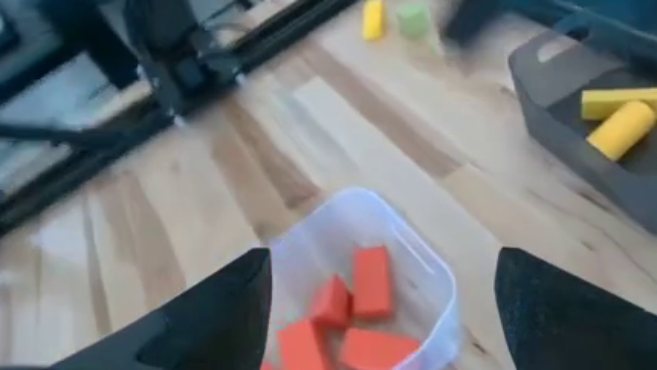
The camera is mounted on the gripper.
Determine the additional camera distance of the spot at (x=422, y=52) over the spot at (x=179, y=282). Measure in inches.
3.8
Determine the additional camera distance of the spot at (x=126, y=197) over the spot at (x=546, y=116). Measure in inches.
9.6
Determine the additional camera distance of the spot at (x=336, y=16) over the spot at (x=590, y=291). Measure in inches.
26.6
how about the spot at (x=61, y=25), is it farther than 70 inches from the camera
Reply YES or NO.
NO
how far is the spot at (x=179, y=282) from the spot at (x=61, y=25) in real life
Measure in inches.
28.4
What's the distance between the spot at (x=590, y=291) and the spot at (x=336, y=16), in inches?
28.8
